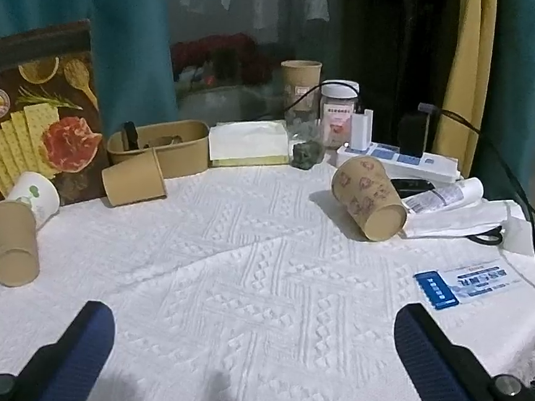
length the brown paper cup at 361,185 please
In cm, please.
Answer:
Probably 10.1 centimeters.
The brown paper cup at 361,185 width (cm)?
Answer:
5.8 centimeters or so.
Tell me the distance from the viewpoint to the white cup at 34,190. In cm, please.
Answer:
44.3 centimeters.
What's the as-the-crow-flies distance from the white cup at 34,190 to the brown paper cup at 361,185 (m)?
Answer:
Just about 0.409 meters.
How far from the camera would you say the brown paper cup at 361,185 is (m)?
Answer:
I'd estimate 0.416 meters.
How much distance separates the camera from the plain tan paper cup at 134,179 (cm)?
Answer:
That's 49.9 centimeters.
